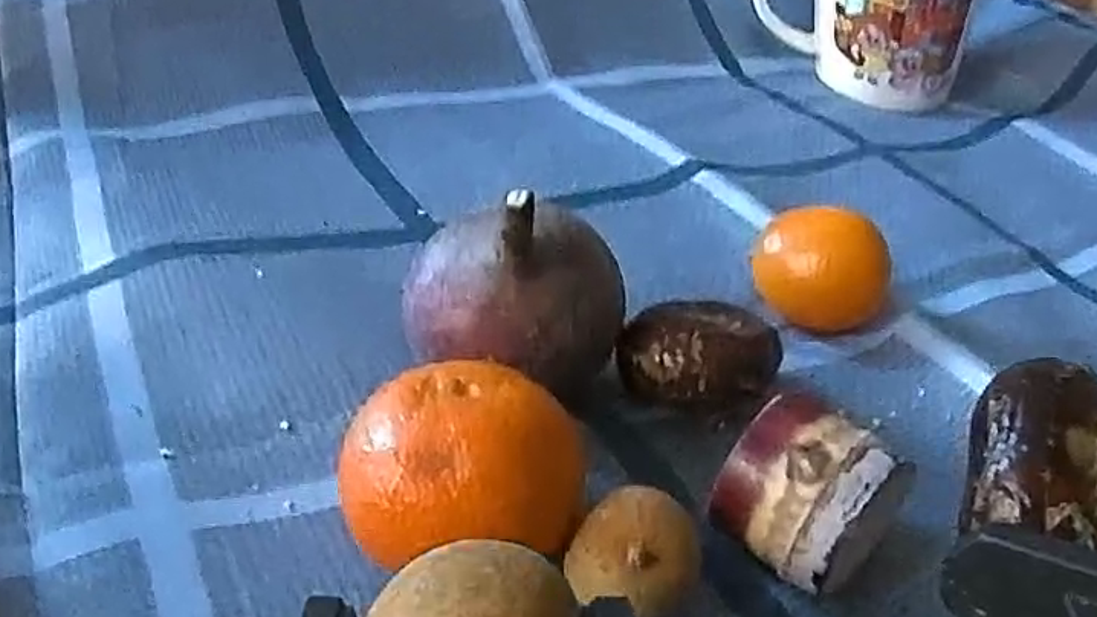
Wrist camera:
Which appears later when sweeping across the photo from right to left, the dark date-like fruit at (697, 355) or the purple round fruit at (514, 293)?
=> The purple round fruit.
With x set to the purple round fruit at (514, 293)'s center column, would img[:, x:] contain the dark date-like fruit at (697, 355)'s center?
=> Yes.
